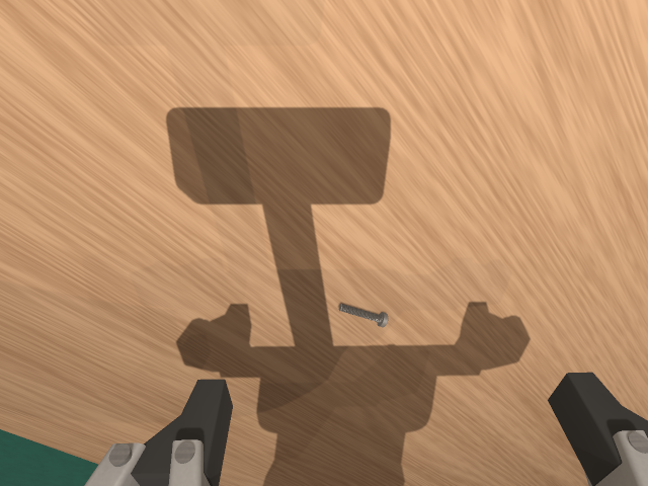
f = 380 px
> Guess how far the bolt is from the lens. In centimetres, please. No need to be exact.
19
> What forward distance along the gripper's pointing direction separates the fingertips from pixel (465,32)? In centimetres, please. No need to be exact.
7
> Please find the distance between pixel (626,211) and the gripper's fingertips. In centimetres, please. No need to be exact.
13
